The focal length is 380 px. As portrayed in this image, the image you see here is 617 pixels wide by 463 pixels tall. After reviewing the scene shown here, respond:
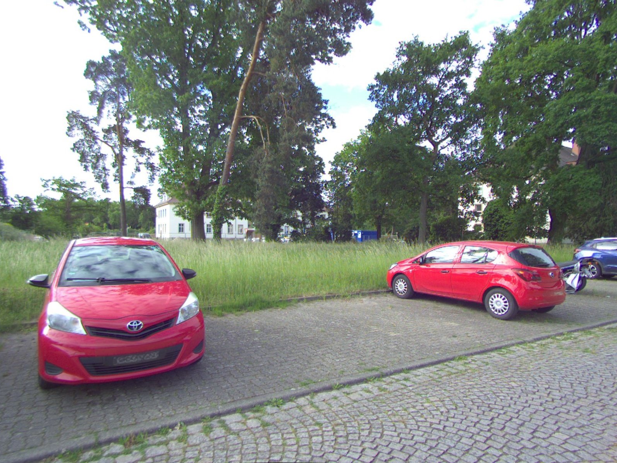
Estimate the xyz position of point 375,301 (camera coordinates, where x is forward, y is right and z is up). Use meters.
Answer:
(8.93, 1.54, -1.56)

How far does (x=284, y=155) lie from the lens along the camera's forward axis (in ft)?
82.5

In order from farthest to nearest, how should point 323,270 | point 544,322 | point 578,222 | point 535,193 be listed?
1. point 578,222
2. point 535,193
3. point 323,270
4. point 544,322

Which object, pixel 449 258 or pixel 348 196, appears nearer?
pixel 449 258

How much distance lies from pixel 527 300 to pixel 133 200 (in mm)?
41206

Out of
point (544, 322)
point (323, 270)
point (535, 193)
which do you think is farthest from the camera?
point (535, 193)

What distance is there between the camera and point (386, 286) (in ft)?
34.2

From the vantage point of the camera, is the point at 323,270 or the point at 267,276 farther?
the point at 323,270

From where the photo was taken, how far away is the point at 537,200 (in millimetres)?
32827

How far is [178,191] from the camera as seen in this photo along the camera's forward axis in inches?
1156

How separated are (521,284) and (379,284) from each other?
3.87 meters

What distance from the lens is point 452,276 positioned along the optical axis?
27.7ft

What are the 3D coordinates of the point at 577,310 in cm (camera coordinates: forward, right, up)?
(846, 575, -162)

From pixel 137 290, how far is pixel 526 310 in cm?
785

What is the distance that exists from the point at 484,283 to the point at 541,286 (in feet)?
3.17

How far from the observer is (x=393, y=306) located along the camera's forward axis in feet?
27.4

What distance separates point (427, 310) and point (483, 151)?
76.4 feet

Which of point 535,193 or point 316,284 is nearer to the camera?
point 316,284

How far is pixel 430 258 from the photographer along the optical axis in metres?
9.32

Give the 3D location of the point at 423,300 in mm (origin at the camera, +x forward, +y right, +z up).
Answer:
(9144, 2715, -1569)

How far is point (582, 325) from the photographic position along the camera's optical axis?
24.1ft

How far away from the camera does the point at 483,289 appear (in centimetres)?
804

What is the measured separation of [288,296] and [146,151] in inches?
1509
